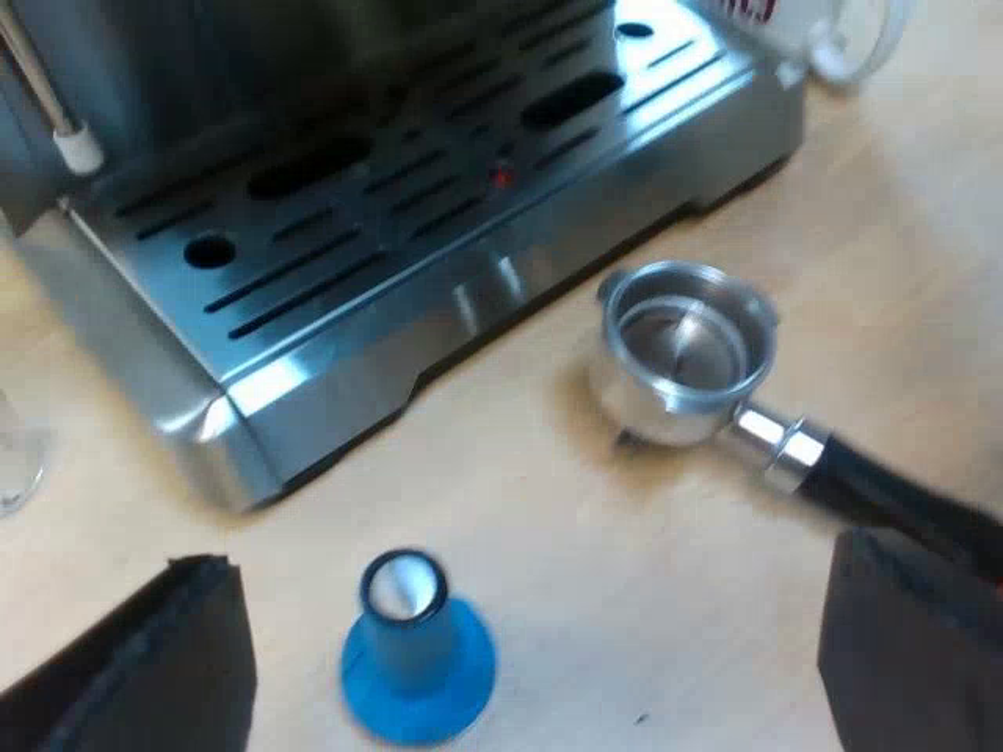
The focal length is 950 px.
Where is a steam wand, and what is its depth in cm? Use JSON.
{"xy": [47, 110], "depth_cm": 32.3}
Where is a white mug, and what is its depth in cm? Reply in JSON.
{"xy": [831, 39], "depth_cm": 49.8}
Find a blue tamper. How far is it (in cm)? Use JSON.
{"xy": [414, 649], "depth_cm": 26.4}
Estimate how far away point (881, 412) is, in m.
0.383
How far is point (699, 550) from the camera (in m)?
0.345
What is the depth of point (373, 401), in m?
0.347
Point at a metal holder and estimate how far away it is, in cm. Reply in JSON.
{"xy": [685, 347], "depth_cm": 34.3}
